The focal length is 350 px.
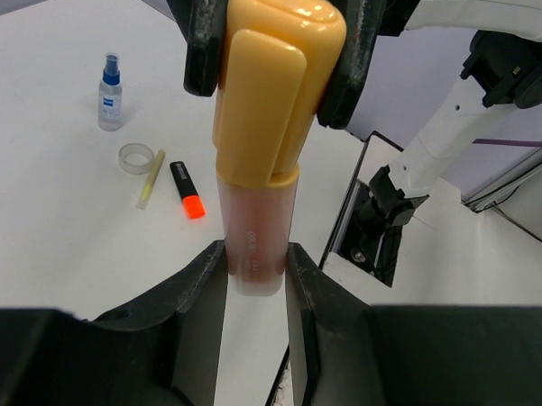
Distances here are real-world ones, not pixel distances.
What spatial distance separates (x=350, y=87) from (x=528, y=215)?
3.333 ft

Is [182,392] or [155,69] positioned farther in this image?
[155,69]

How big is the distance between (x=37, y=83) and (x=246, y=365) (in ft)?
1.793

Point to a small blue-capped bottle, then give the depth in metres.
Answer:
(110, 93), 0.514 metres

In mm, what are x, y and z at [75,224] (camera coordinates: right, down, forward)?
(-260, 29, 464)

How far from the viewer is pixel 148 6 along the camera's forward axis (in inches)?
31.90

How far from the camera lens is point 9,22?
61.9 cm

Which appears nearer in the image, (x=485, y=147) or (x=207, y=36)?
(x=207, y=36)

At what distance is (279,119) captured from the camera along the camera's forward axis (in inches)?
3.13

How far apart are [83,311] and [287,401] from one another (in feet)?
0.900

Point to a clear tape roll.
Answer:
(135, 157)

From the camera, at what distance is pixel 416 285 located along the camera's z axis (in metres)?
0.643

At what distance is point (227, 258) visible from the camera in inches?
5.39

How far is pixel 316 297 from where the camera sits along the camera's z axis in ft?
0.283

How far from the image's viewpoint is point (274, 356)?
1.536 feet

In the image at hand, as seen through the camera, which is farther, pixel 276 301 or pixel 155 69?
pixel 155 69

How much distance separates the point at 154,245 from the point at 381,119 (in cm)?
61.3

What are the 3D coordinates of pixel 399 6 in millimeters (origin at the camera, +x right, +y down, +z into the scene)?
(80, -124, 222)

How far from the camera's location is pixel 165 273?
475 millimetres
